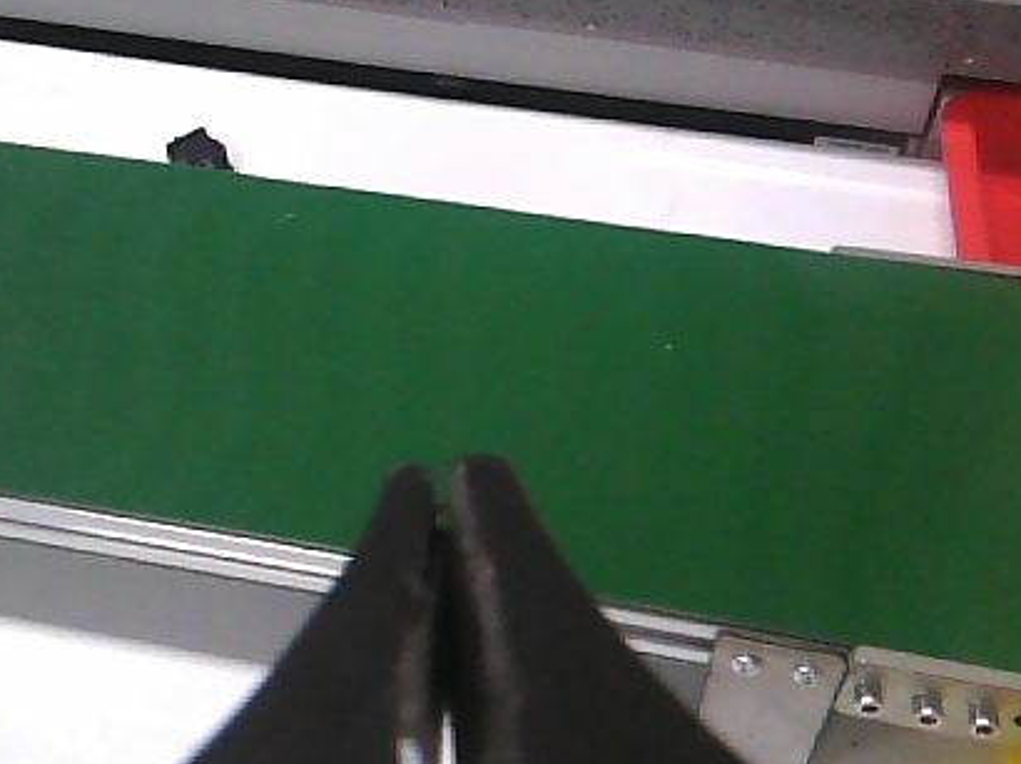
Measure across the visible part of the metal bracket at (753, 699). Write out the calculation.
Physical size ≈ 3.2 cm
Endpoints: (706, 689), (827, 717)
Size in the image = √((827 − 706)² + (717 − 689)²) = 124 px
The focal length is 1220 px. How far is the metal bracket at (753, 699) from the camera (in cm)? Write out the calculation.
Distance from the camera = focal length × physical size ÷ size in the image = 1220 × 3.2 ÷ 124 = 31.5 cm
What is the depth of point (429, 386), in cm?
37.4
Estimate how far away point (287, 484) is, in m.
0.347
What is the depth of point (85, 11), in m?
0.612
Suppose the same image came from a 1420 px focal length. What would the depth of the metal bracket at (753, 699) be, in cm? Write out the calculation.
Distance from the camera = focal length × physical size ÷ size in the image = 1420 × 3.2 ÷ 124 = 36.6 cm
